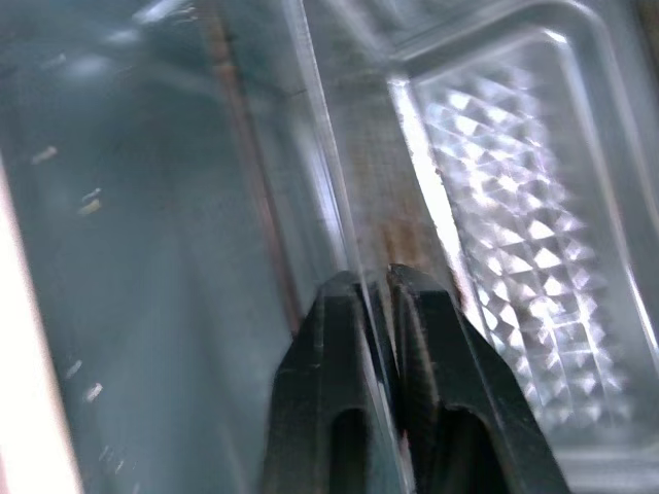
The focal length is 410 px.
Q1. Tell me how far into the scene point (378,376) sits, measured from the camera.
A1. Depth: 2.8 in.

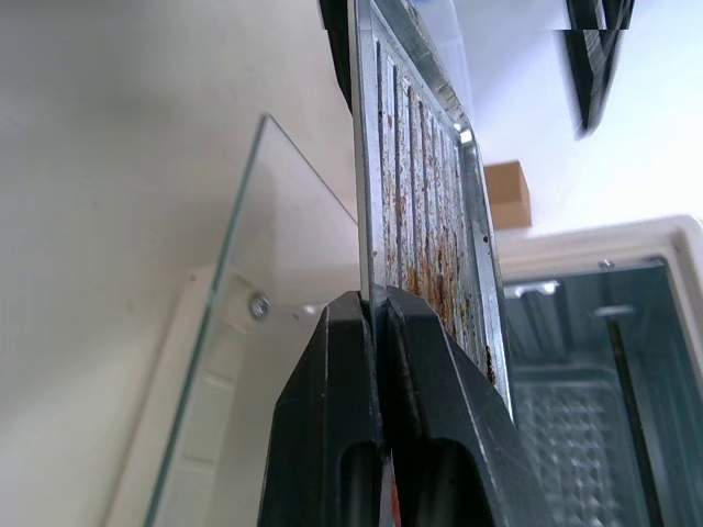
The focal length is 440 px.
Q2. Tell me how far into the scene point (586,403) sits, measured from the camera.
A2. Depth: 13.5 in.

